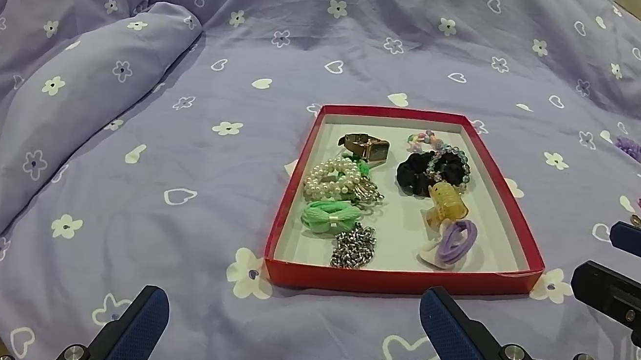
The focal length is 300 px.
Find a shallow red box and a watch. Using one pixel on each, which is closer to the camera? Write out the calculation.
Shallow red box: at (504, 261), depth ≈ 20.3 cm
Watch: at (374, 150), depth ≈ 32.3 cm
Comparison: 20.3 < 32.3
Closer to the camera: shallow red box
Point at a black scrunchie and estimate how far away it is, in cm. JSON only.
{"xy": [412, 178], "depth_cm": 28.2}
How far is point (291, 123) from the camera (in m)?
0.413
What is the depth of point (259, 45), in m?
0.588
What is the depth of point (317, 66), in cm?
53.7
